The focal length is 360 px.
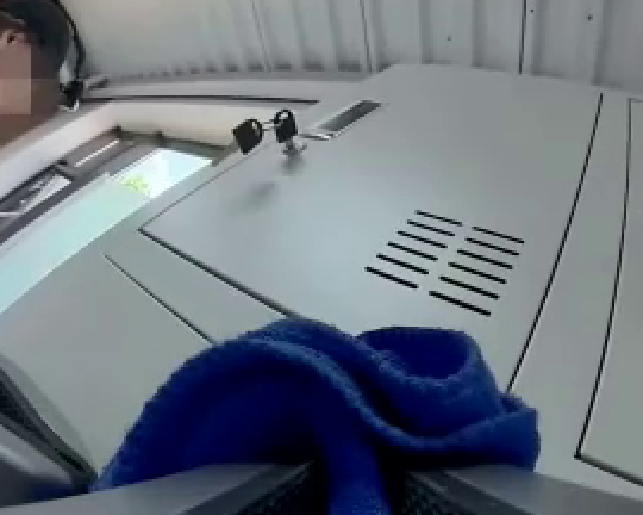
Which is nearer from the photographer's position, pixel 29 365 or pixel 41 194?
pixel 29 365

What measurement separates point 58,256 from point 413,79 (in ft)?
7.217

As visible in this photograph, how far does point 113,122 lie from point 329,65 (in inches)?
99.73

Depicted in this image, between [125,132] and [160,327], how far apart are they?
3.724 metres

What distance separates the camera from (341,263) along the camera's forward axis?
189mm

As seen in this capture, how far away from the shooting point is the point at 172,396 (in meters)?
0.088

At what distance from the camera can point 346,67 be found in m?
1.722

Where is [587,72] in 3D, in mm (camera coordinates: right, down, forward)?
(982, -701, 1055)

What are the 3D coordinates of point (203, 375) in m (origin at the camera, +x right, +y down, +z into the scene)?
(-0.031, 0.031, 0.090)

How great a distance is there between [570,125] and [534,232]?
176mm

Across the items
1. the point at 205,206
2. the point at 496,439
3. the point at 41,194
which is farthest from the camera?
the point at 41,194

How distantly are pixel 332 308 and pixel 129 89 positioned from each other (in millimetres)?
3542

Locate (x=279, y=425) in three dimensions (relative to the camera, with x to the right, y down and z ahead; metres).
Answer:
(-0.011, 0.044, 0.090)

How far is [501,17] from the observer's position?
3.735 feet

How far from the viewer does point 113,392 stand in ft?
0.498

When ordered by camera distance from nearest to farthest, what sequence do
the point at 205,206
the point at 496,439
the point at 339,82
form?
the point at 496,439 → the point at 205,206 → the point at 339,82

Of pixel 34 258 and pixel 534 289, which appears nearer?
pixel 534 289

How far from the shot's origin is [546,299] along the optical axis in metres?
0.143

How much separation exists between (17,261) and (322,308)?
8.515ft

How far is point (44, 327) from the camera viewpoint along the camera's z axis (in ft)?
0.640

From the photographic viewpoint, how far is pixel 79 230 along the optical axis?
2.026 meters

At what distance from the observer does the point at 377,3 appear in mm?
1409

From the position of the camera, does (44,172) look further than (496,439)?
Yes
